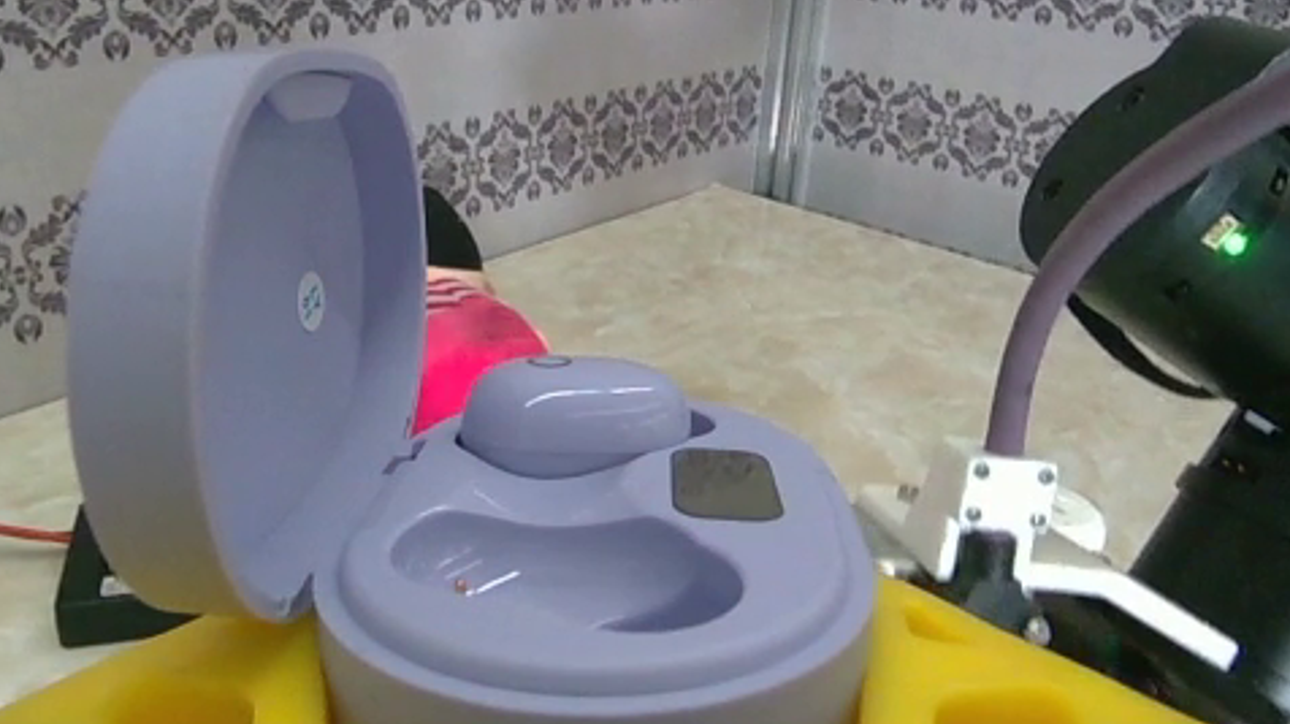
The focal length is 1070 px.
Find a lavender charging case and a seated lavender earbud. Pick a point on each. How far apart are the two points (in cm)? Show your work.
Lavender charging case: at (548, 679), depth ~ 6.0 cm
Seated lavender earbud: at (570, 408), depth ~ 9.2 cm
Gap in the image plane ~ 1.1 cm
Depth gap = 9.2 - 6.0 = 3.2 cm
Total distance = sqrt(gap in the image plane**2 + depth gap**2) = sqrt(1.1**2 + 3.2**2) = 3.4 cm
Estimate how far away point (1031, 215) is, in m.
0.257
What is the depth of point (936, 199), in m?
0.919
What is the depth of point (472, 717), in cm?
6.0
